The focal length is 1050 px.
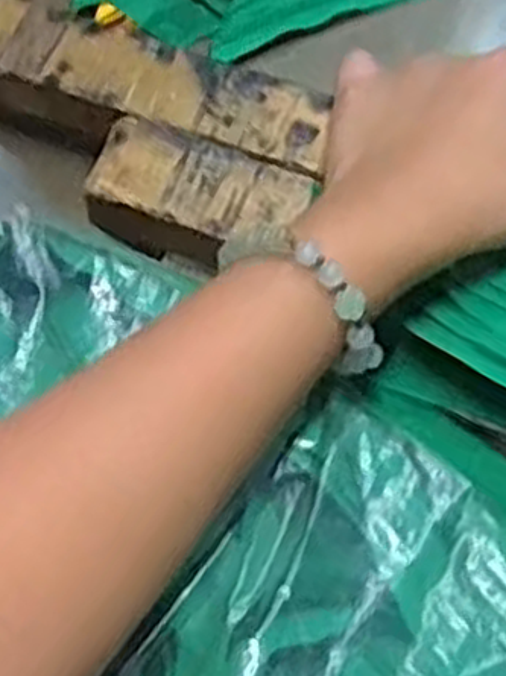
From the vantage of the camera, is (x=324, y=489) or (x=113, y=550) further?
(x=324, y=489)

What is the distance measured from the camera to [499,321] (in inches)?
14.25

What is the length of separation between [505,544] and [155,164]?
18.7 centimetres

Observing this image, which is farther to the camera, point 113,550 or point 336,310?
point 336,310

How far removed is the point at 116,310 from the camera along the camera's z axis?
1.146 feet

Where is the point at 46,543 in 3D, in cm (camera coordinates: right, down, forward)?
(-5.2, 5.1, 25.6)

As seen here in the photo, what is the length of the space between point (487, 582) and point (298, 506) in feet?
0.200

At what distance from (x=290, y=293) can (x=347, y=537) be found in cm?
7.7

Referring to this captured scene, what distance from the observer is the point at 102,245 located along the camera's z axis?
1.180ft

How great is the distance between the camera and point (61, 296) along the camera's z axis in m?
0.344

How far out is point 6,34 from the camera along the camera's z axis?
42.4cm

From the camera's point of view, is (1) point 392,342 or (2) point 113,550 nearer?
(2) point 113,550

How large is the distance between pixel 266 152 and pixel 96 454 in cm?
16.9

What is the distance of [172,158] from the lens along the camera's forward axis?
1.307ft

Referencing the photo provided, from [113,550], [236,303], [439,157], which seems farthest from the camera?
[439,157]

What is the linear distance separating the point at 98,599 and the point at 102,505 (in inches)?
0.96

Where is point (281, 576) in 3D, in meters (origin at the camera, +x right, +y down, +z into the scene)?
(0.009, 0.071, 0.307)

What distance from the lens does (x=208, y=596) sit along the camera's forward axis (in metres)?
0.316

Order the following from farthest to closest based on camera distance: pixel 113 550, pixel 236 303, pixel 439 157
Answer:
pixel 439 157 > pixel 236 303 > pixel 113 550

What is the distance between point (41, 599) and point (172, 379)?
7.2 cm

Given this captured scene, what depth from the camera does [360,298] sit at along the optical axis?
0.313 metres

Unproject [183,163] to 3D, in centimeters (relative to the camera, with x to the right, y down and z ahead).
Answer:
(-2.7, -6.5, 39.8)

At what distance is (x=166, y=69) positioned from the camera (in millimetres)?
420
